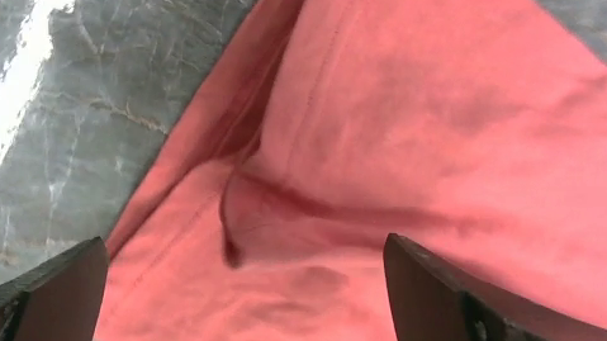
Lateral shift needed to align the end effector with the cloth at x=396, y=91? 5.8 cm to the right.
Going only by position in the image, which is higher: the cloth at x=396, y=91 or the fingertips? The cloth at x=396, y=91.
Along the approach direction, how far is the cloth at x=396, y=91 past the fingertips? 7.0 cm.
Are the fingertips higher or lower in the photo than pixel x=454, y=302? Higher.
